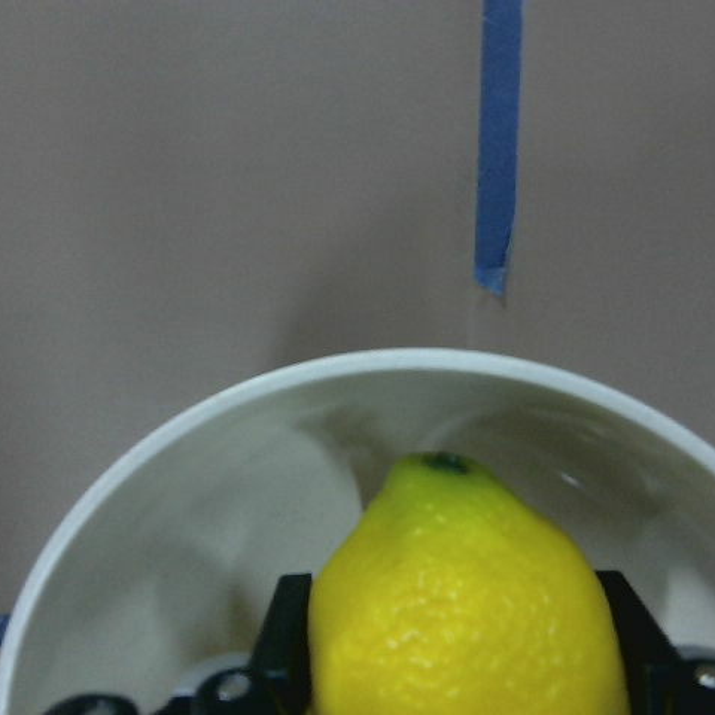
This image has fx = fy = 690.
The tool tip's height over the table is 3 cm.
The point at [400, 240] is 0 cm above the table.
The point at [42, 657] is 7 cm above the table.
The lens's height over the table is 18 cm.
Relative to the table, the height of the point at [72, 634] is 6 cm.
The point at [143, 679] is 4 cm above the table.
